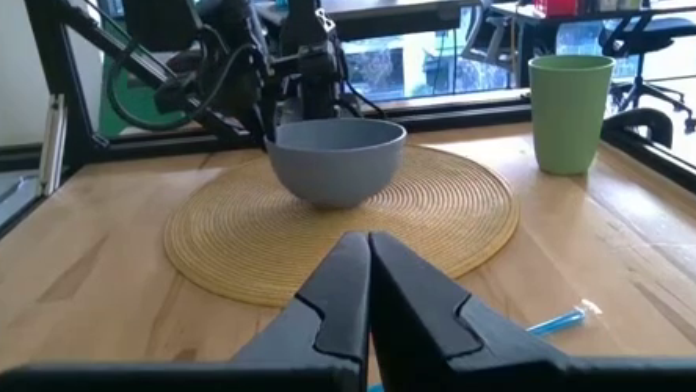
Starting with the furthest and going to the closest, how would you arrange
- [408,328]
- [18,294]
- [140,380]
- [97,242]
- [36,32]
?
[36,32] → [97,242] → [18,294] → [408,328] → [140,380]

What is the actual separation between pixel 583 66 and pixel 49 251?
60.3 centimetres

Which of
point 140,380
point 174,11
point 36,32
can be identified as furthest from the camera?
point 36,32

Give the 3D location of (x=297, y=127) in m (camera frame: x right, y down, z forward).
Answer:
(-0.058, -0.078, 0.573)

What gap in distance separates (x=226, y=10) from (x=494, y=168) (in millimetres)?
356

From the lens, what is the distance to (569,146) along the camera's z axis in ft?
1.848

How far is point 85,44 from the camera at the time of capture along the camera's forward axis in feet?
2.453

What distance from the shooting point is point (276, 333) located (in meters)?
0.065

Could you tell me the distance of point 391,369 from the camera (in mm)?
87

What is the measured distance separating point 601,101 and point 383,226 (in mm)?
271

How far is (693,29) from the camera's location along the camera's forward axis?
9.421 feet

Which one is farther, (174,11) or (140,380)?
(174,11)

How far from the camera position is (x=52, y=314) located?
402mm

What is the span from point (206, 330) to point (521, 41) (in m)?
2.639

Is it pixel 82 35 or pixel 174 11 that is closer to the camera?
pixel 174 11

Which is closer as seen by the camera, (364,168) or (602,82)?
(364,168)

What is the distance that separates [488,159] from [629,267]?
0.825 ft

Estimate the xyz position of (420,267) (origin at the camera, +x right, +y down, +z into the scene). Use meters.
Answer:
(0.012, 0.012, 0.088)

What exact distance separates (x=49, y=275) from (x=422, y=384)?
47.9cm

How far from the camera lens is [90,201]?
601 mm

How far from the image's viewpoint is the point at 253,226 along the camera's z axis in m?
0.511

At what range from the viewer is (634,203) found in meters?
0.510

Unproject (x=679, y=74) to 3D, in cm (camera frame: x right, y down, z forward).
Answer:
(234.0, -86.2, 363.7)
